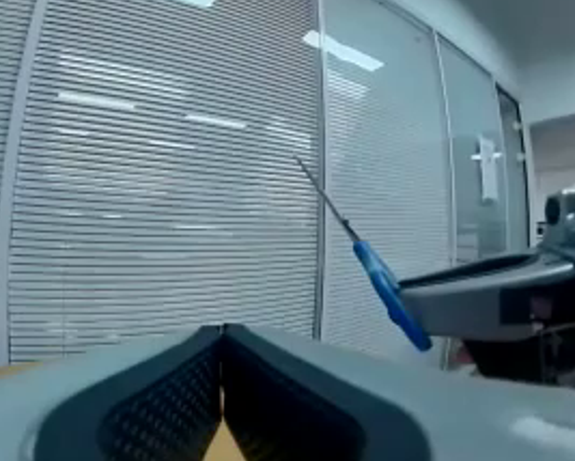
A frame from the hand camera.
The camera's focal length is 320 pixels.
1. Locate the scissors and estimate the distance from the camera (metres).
<380, 281>, 0.193 m
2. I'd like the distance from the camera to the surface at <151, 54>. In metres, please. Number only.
0.871
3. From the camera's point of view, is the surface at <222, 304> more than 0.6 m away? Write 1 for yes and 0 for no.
1
